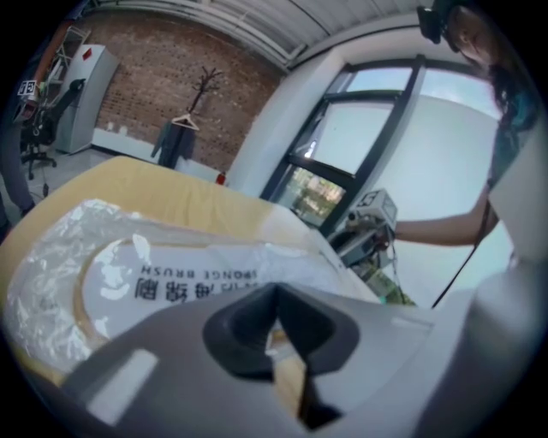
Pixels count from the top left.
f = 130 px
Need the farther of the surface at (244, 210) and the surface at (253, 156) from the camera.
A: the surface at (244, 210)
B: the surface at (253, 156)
B
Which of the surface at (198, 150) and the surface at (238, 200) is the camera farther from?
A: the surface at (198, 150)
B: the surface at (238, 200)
A
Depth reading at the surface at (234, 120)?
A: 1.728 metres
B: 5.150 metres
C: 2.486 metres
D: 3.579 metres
A
